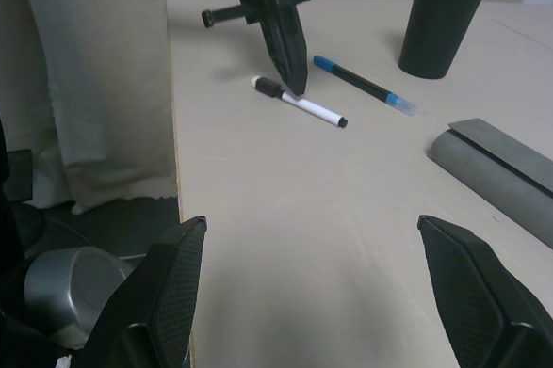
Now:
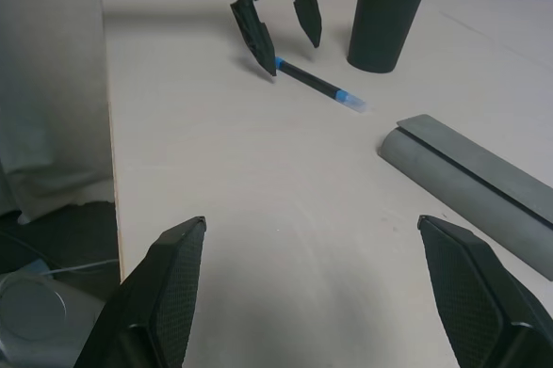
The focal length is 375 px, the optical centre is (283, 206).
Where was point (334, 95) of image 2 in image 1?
[385, 98]
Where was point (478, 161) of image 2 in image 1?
[532, 165]
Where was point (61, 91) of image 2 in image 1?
[119, 91]
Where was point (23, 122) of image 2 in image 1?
[83, 119]
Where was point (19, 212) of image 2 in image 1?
[73, 202]
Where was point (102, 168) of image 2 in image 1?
[151, 166]
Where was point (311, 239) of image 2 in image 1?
[363, 231]
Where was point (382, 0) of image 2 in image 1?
[437, 7]
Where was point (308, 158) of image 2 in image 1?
[360, 156]
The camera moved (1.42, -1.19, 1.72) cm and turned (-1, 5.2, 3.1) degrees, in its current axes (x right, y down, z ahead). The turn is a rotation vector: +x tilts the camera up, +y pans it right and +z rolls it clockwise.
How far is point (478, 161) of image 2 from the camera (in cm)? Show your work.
Match in image 1: (532, 165)
Lens distortion: small
With the camera's turn undone = (532, 165) rotated by (1, -5.2, -3.1) degrees = (484, 149)
Shift in y = 149 - 161 = -12 px
Pixels from centre = 149 - 206 = -57 px
Depth = (focal length × move down - pixels from centre × move ahead) / shift = (375 × (-1.19) - (-57) × 1.72) / (-12) = (-446.25 - (-98.04)) / (-12) = -348.21 / (-12) = 29.0 cm
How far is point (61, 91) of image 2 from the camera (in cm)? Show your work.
Match in image 1: (119, 91)
Lens distortion: small
With the camera's turn undone = (119, 91) rotated by (1, -5.2, -3.1) degrees = (69, 89)
Shift in x = 69 - 61 = 8 px, too small to triangulate
Depth by eye ≈ 100.9 cm
